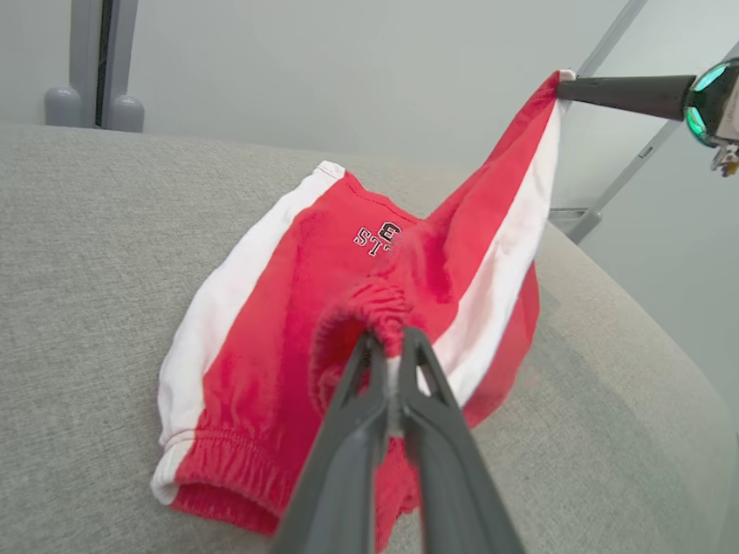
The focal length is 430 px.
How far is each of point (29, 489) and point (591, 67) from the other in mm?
1291

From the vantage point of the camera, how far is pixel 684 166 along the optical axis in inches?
42.09

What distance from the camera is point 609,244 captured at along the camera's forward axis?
1270 millimetres

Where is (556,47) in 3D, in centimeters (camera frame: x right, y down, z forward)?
(42.7, -52.4, 97.6)

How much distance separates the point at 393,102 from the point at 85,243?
0.71m

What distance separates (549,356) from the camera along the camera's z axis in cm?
35.5

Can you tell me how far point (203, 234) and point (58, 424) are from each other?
138 mm

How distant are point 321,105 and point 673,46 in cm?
93.4

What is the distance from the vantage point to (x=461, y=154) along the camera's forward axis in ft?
3.49

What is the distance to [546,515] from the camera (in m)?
0.23

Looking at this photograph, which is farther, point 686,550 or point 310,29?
point 310,29

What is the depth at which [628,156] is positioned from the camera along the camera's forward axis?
48.11 inches

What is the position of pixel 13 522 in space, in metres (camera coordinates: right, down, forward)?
(-0.109, 0.075, 0.129)

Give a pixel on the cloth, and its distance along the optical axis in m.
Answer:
(263, 341), 0.201 m

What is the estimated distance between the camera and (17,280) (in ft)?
0.62

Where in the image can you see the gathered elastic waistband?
(369, 311)

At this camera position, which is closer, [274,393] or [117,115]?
[274,393]

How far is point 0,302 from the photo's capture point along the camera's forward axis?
180 millimetres
